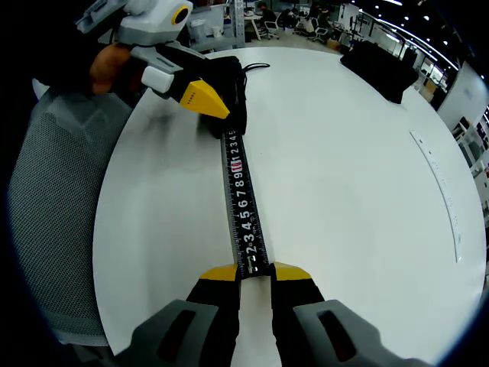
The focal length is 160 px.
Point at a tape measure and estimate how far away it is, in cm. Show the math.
Pixel: (247, 235)
Edges: (227, 207), (255, 201)
Apparent span = √((255 − 227)² + (207 − 201)²) = 29 px
Real span ≈ 2.4 cm
Distance from the camera = focal length × real span ÷ apparent span = 160 × 2.4 ÷ 29 = 13.2 cm
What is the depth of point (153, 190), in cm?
16.2
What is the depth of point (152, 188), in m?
0.163
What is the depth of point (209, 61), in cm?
14.4
